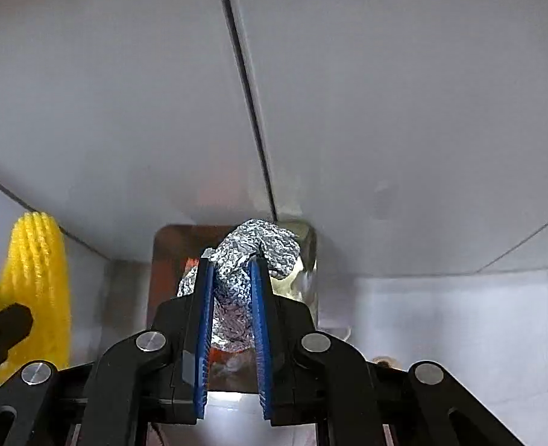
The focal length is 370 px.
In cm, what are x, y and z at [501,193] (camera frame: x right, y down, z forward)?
(22.7, -2.2, 31.6)

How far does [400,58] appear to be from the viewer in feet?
0.58

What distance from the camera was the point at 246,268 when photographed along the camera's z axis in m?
0.13

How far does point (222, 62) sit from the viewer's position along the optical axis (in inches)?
7.60

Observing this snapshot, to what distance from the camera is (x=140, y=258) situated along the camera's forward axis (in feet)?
2.21

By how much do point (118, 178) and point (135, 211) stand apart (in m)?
0.09

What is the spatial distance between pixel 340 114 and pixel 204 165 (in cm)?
13.3

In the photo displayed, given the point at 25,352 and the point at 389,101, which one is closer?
the point at 25,352

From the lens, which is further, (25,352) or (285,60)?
(285,60)

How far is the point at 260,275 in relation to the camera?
11.5 cm

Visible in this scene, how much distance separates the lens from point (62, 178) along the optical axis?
0.36m

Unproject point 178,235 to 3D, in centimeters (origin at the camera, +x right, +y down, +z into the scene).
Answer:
(-11.1, 1.5, 42.2)

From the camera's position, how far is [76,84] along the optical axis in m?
0.21

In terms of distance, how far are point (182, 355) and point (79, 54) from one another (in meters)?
0.19

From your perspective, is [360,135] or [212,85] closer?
[212,85]

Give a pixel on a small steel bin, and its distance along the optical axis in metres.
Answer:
(163,260), 0.406 metres

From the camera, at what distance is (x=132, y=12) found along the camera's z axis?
0.16m

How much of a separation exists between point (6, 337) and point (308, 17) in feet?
0.67
